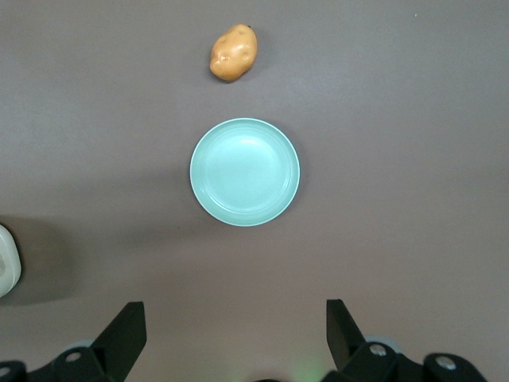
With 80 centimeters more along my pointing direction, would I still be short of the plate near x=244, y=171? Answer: No.
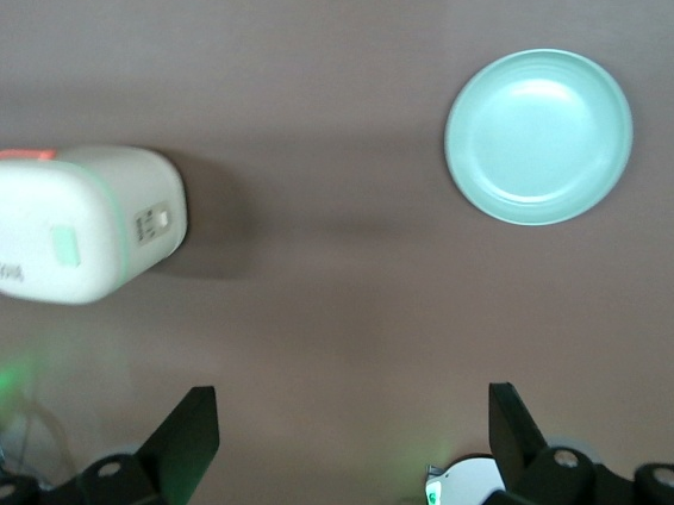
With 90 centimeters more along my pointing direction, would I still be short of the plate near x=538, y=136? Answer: No.
